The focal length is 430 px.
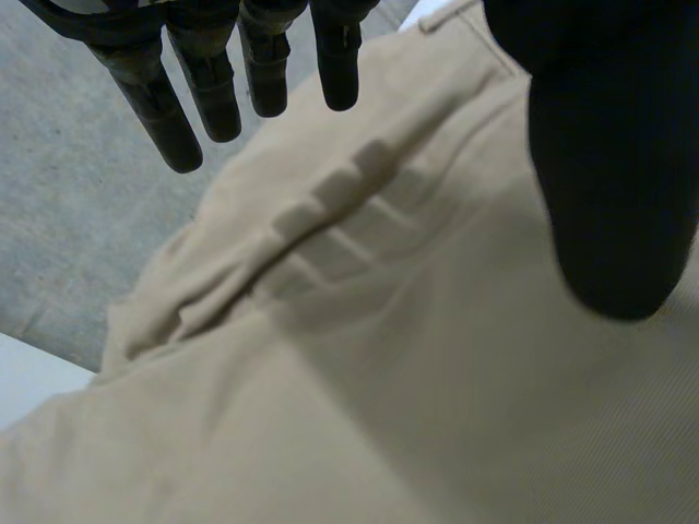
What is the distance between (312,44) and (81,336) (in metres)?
0.432

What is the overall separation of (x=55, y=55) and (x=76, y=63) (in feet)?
0.060

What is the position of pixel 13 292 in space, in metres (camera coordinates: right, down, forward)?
(-0.343, 0.027, 0.432)

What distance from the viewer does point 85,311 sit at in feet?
1.522

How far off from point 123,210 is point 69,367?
17.4cm

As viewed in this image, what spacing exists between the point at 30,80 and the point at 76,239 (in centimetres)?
15.7

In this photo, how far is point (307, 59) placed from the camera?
0.521 meters

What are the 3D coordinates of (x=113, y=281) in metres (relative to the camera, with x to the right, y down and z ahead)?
(-0.262, 0.017, 0.471)

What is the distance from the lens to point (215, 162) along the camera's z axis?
0.496 metres

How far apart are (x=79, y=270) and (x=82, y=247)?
25 millimetres

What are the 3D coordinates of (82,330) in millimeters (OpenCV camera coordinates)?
(-293, 71, 465)

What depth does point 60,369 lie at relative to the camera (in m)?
0.425

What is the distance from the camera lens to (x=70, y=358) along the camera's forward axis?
46.2 cm

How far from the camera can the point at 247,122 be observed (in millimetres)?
503

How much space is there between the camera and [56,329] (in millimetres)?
454

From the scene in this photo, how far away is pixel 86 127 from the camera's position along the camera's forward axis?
435 mm

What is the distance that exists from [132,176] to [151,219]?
50 millimetres

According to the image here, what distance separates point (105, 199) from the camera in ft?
1.488
